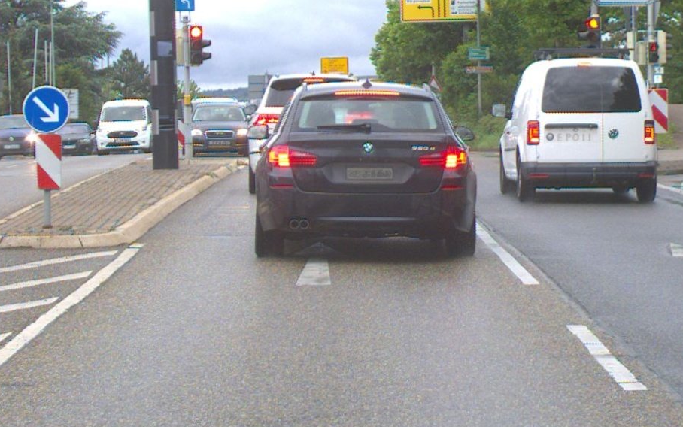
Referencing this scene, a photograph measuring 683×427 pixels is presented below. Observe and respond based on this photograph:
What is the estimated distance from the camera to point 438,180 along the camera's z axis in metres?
20.4

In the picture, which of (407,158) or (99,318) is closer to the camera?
(99,318)

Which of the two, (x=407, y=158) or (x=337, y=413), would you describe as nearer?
(x=337, y=413)

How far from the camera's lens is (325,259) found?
21526 millimetres

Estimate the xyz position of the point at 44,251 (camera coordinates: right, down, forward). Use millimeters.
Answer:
(-2605, 331, 22706)

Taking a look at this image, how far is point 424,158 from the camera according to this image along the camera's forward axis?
67.2 ft

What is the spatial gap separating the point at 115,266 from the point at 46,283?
5.77 feet

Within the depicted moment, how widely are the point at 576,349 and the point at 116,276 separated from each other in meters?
6.30

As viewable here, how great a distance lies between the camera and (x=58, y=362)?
13940 millimetres

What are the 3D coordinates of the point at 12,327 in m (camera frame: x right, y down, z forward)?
(-2.01, 0.69, 15.81)

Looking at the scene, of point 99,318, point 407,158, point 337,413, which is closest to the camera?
point 337,413

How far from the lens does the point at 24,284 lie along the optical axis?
19456 millimetres

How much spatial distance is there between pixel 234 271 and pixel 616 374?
24.1 ft

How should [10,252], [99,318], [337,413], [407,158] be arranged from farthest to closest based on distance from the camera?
[10,252] > [407,158] > [99,318] > [337,413]

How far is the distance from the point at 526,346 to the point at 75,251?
360 inches

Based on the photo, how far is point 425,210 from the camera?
2035 centimetres

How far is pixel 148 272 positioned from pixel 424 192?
227 centimetres

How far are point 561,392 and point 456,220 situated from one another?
7.90 m

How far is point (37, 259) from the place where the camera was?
22020mm

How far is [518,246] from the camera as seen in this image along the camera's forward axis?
2358 centimetres

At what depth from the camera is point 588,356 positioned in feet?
46.3

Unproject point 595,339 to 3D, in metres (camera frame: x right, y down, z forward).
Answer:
(1.46, 0.72, 14.87)
